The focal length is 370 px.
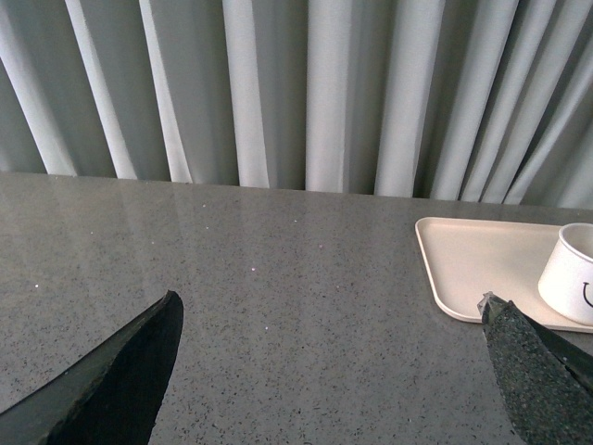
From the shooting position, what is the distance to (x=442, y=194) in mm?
679

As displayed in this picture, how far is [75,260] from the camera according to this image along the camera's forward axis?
0.509 metres

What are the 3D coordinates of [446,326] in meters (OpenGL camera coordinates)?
(0.166, -0.109, -0.408)

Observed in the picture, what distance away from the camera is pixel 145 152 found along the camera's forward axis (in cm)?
71.9

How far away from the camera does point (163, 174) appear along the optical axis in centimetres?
75.2

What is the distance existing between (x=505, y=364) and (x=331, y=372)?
0.945ft

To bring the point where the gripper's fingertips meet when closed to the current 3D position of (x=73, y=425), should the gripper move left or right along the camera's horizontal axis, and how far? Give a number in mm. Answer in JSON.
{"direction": "left", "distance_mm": 45}

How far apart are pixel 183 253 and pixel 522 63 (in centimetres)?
54.9

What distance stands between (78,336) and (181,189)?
0.371 metres

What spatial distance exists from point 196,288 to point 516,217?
0.533 meters

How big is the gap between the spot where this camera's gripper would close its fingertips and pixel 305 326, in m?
0.316

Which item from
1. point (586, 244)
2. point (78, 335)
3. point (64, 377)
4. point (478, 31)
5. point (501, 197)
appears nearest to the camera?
point (64, 377)

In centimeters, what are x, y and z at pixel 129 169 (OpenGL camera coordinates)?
(-32.8, 11.6, -72.4)

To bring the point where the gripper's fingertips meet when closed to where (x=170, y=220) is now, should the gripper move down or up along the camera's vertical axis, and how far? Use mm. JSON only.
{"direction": "up", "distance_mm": 34}

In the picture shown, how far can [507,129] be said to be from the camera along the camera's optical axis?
58.8 cm

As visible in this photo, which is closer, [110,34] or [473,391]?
[473,391]

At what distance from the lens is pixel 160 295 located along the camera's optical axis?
1.471ft

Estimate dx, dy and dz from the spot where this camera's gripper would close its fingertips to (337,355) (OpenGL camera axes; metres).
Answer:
(0.033, -0.107, -0.271)

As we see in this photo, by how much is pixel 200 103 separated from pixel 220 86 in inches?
1.80

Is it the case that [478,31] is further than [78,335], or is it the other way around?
[478,31]

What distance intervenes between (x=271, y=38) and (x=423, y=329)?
1.529 feet

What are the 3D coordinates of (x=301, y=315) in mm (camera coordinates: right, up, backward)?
(6, -99, -421)

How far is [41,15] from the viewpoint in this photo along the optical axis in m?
0.596

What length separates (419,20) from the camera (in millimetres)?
511

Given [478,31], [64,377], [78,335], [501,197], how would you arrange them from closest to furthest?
[64,377], [78,335], [478,31], [501,197]

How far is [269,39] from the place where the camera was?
0.559 metres

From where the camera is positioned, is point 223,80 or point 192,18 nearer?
point 192,18
